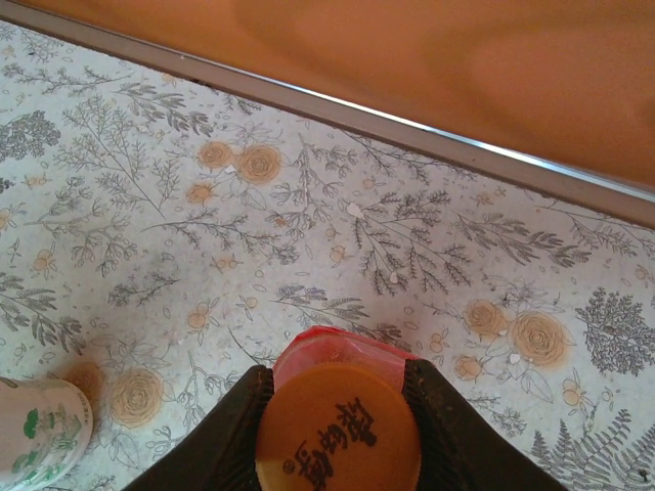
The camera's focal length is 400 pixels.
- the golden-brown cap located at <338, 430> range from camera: 0.074 m
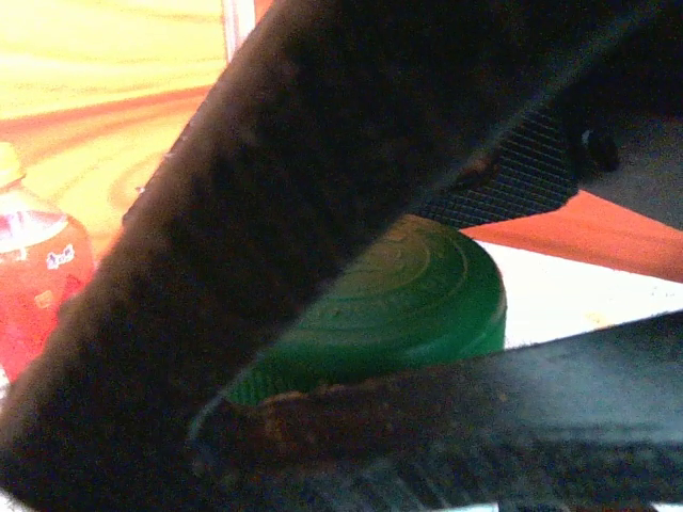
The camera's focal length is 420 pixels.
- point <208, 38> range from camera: 0.643 m
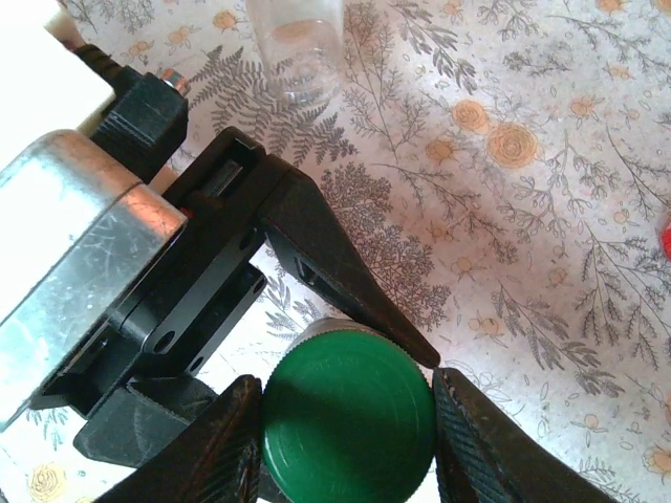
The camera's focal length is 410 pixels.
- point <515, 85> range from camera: 0.330 m
